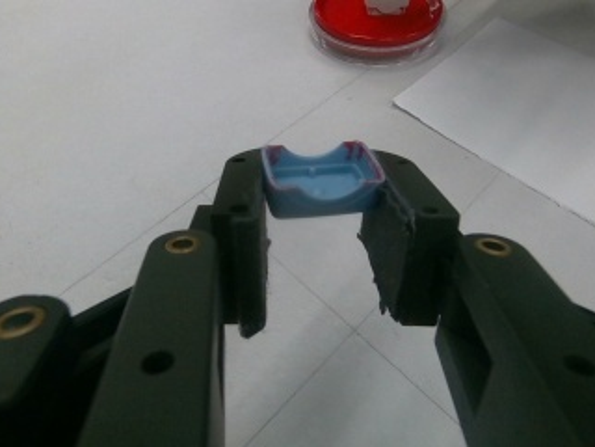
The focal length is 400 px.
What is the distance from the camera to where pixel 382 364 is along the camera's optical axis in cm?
13.7

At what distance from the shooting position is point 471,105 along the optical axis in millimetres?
207

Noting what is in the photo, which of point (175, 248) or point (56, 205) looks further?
point (56, 205)

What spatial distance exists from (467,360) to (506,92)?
0.593ft

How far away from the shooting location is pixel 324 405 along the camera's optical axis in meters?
0.130

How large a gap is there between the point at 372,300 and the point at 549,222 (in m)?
0.083

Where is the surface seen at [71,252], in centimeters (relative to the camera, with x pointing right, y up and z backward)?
(-9.4, -1.2, -16.4)

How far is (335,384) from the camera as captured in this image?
0.439ft

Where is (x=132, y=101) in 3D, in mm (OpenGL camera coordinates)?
(-90, 67, -216)

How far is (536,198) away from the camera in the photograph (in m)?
0.175

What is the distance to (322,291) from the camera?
15.3 cm

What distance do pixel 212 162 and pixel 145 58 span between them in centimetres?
9.8

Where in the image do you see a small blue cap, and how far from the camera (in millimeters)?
(322, 177), 111 millimeters

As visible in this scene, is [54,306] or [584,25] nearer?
[54,306]

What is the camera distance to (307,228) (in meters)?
0.169

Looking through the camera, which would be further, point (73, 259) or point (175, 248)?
point (73, 259)

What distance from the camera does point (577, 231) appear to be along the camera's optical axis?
165 millimetres

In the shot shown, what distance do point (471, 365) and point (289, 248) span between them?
95 millimetres
